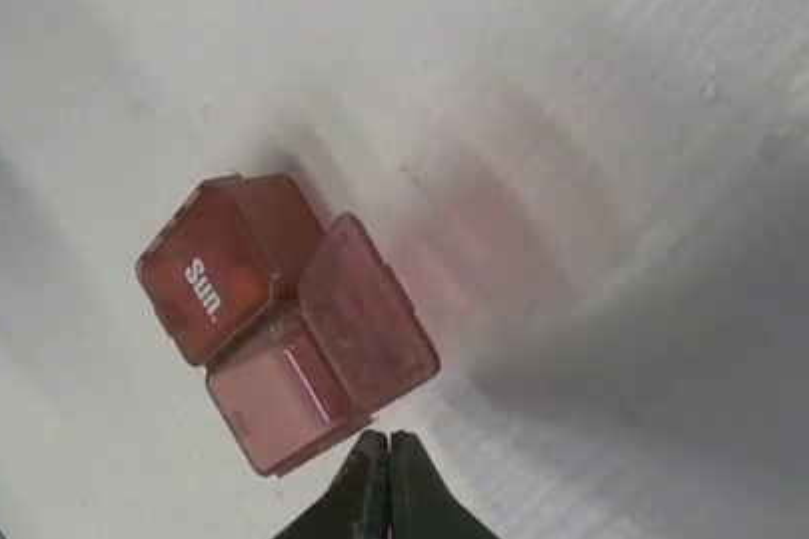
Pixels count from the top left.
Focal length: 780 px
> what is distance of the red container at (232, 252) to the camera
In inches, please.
6.1 inches.
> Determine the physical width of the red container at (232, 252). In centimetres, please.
2.8 centimetres.
